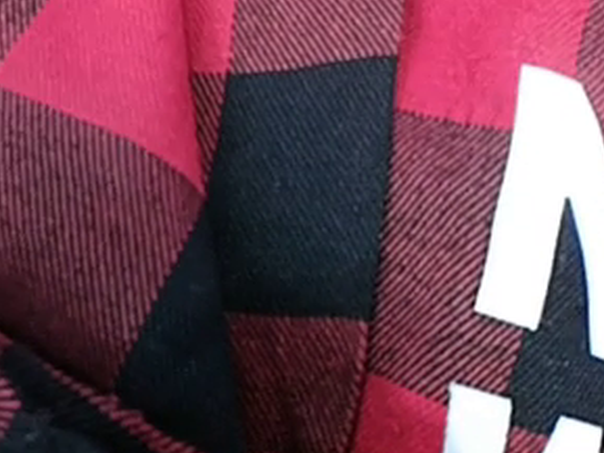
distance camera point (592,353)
3.6 inches
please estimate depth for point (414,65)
4.2 inches
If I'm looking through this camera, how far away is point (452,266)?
3.7 inches
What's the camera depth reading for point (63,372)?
3.5 inches
